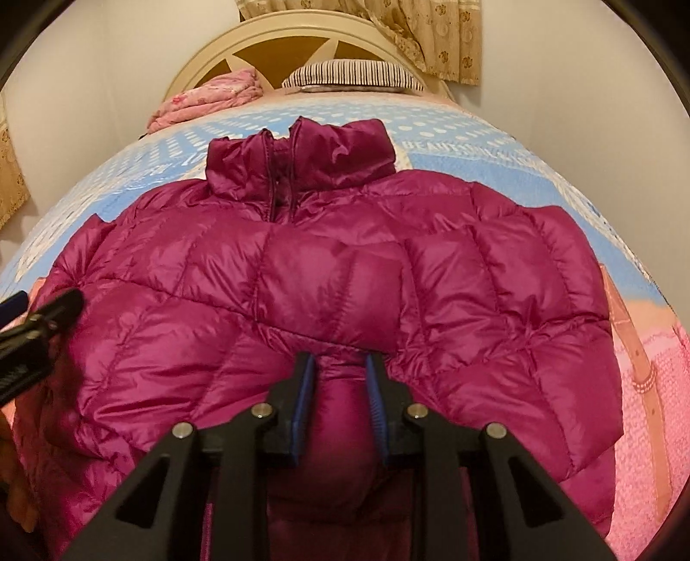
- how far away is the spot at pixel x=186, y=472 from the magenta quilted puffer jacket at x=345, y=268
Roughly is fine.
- 11 centimeters
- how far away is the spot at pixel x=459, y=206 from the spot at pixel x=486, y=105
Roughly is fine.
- 171 centimeters
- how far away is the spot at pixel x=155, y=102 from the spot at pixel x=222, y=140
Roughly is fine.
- 184 centimeters
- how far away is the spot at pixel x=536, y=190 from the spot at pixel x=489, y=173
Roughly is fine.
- 8 centimeters
